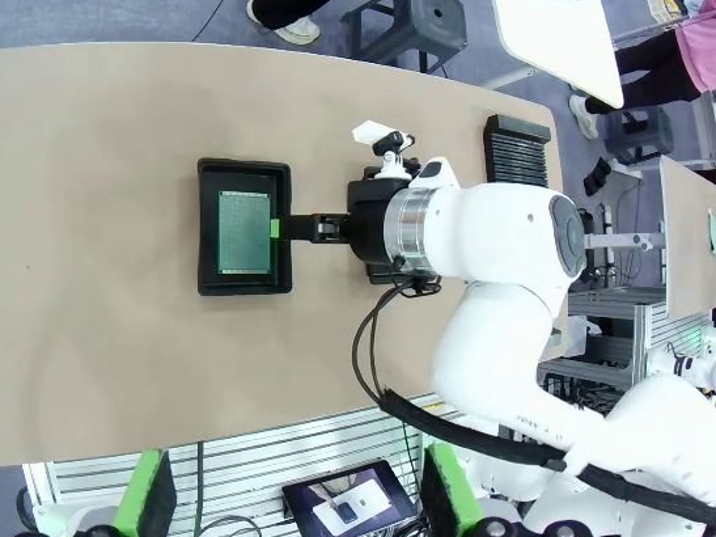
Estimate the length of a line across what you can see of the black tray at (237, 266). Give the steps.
Actual span ≈ 19.0 cm
Opposite edges: (244, 161), (244, 294)
Span in pixels = 294 - 161 = 133 px
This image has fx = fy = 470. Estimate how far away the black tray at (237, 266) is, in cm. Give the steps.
Depth = focal length * actual span / span in pixels = 470 * 19.0 / 133 = 67.1 cm
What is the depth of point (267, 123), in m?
0.679
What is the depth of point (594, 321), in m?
2.082
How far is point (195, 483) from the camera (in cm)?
81.3
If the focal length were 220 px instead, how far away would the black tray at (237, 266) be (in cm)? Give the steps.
Depth = focal length * actual span / span in pixels = 220 * 19.0 / 133 = 31.4 cm
